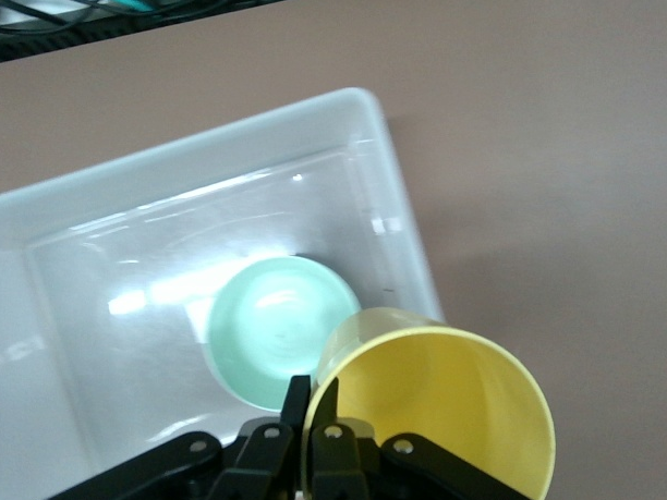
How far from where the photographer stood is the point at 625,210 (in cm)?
36.9

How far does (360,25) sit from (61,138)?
0.28 meters

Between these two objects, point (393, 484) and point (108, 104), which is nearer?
point (393, 484)

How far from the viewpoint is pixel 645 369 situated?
0.37 m

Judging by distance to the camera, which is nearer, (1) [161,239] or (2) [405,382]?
(2) [405,382]

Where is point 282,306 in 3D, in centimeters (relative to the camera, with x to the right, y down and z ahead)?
(-4.4, 4.9, 36.5)

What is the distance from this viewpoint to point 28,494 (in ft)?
1.16

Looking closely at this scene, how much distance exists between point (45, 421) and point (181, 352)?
4.81 inches

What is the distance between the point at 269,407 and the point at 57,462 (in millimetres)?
189

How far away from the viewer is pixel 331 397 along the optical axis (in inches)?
5.61

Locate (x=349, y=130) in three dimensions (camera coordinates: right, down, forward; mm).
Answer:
(12, -94, 332)

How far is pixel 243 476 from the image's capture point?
0.09 m

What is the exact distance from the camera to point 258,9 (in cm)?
37.1

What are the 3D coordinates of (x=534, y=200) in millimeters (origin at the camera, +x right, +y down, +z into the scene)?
(177, -43, 369)

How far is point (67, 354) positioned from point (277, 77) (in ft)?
0.98

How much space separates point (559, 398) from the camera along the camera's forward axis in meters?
0.37

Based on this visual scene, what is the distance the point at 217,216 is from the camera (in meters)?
0.37

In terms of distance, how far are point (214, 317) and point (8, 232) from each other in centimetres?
16.8

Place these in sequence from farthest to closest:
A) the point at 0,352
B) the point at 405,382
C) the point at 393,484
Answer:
1. the point at 0,352
2. the point at 405,382
3. the point at 393,484

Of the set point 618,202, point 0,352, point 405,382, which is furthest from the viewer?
point 618,202

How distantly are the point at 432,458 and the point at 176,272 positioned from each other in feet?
1.01

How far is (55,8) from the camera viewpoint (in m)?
0.39
